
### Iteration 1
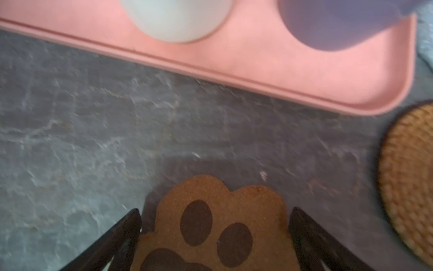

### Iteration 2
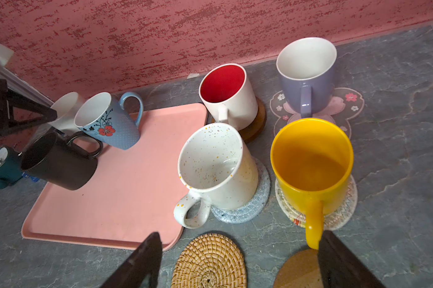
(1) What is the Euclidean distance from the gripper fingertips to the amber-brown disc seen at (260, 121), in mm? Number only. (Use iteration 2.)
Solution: 293
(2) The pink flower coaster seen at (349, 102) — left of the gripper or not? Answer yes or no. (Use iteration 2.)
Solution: no
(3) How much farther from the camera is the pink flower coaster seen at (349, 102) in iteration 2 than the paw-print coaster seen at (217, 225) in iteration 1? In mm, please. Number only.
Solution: 249
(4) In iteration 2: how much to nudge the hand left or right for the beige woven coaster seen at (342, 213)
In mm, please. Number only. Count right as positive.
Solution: +135
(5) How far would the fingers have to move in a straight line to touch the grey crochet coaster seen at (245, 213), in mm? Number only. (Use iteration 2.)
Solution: 220
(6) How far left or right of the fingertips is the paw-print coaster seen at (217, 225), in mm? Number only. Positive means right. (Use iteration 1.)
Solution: +4
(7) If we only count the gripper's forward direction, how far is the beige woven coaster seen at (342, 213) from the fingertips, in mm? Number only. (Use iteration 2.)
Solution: 125
